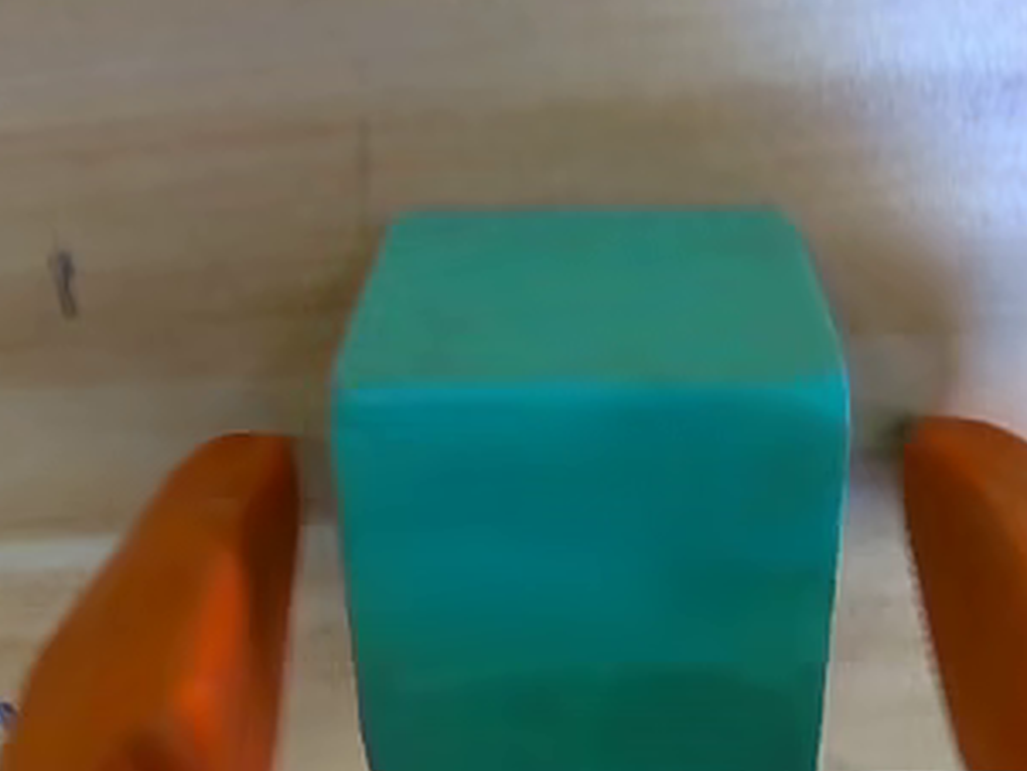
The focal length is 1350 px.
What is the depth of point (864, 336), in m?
0.143
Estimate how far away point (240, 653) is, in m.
0.116
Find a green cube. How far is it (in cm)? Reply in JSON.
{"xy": [585, 404], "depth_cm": 10.2}
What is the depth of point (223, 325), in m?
0.146
